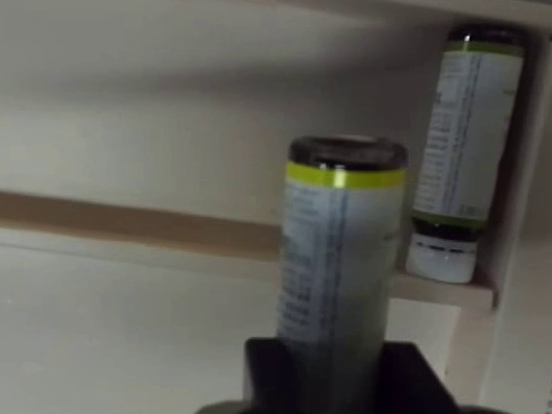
- With only the camera's flash as light, would the similar white bottle near column 470, row 131 receive more flash light than the white-labelled bottle near column 342, row 284?
= no
- Moving the center of a region of interest from the white-labelled bottle near column 342, row 284 over to the similar white bottle near column 470, row 131, is the horizontal move to the right or left?
= right
- A card covers exactly one half of the image, right or left. Which half must it be if the similar white bottle near column 470, row 131 is hidden?
= right
- If the camera were focused on the white-labelled bottle near column 342, row 284, would switching to the similar white bottle near column 470, row 131 mean focusing nearer?
= no
